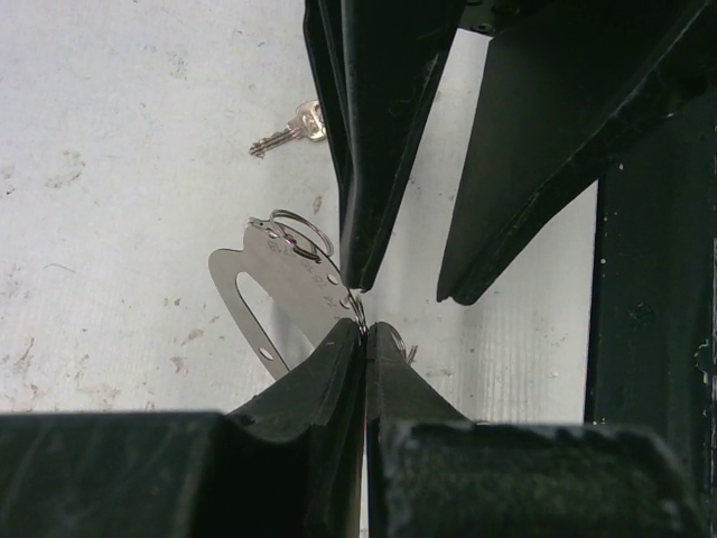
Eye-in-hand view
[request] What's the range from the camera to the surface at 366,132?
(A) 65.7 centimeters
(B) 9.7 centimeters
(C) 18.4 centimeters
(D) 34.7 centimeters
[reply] (B)
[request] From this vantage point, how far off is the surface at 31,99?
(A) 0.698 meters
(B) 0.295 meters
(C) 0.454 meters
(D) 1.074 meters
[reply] (B)
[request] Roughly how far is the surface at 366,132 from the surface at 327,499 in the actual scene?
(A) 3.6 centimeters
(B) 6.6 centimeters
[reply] (B)
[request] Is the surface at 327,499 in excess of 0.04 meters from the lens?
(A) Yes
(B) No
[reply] (A)
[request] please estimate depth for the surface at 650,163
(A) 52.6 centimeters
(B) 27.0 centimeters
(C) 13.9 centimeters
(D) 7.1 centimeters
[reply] (B)
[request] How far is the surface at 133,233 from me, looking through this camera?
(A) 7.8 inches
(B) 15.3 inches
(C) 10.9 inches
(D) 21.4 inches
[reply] (C)
